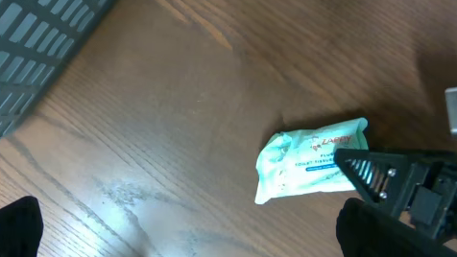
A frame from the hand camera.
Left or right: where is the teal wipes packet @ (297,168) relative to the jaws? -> Right
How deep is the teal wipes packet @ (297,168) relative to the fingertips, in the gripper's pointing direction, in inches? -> 8.0 in
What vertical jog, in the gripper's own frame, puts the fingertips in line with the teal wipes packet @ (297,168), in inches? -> Down: 5.5 in
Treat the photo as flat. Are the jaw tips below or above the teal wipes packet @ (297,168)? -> Below
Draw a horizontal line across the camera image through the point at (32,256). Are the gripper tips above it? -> Yes
